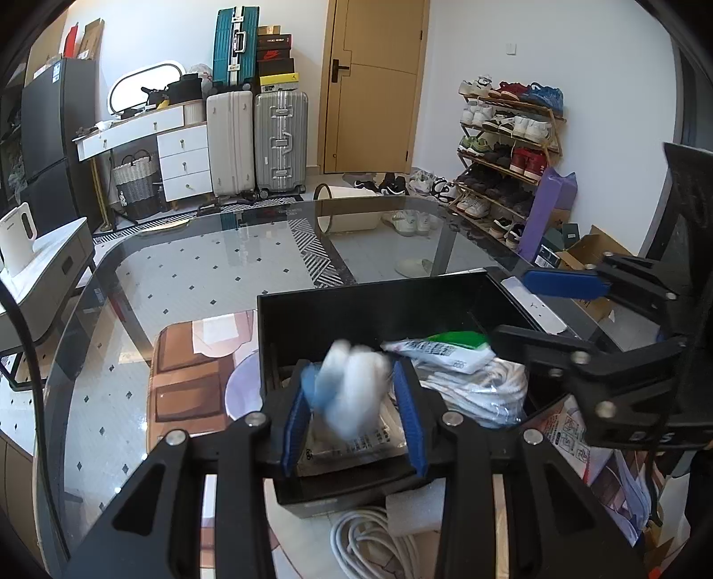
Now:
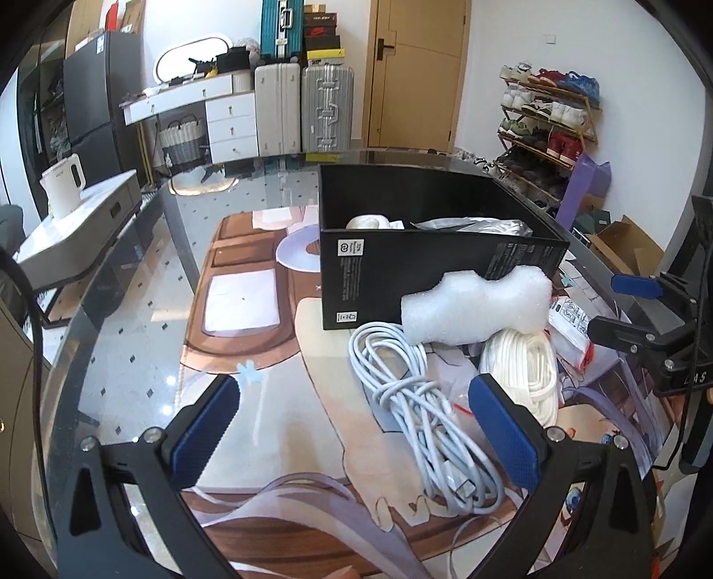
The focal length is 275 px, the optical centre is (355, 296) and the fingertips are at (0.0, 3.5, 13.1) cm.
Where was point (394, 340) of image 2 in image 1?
[381, 534]
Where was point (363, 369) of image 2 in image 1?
[349, 569]
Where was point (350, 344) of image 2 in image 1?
[332, 538]
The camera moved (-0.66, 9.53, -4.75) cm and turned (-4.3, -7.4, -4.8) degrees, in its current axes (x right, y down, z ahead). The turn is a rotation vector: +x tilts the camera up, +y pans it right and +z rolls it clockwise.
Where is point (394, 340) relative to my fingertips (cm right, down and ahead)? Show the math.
Same point in image 1: (381, 534)
Lens distortion: too large to triangulate
Estimated depth ≈ 16.5 cm
Right of the camera = (x − centre x) × depth / focal length = (394 − 355) × 16.5 / 275 = 2.3 cm
Down from the camera = (y − centre y) × depth / focal length = (340 − 296) × 16.5 / 275 = 2.6 cm
Offset = (right, down, depth) − fingertips = (2.3, 2.6, 16.5) − (0.0, 3.5, 13.1) = (2.3, -0.9, 3.4) cm
Between the fingers? no
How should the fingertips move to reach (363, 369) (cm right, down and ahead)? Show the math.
Same point in image 1: (349, 569)
Lens distortion: too large to triangulate
Estimated depth ≈ 14.7 cm
Right of the camera = (x − centre x) × depth / focal length = (363 − 355) × 14.7 / 275 = 0.4 cm
Down from the camera = (y − centre y) × depth / focal length = (369 − 296) × 14.7 / 275 = 3.9 cm
Offset = (right, down, depth) − fingertips = (0.4, 3.9, 14.7) − (0.0, 3.5, 13.1) = (0.4, 0.4, 1.6) cm
Between the fingers? maybe
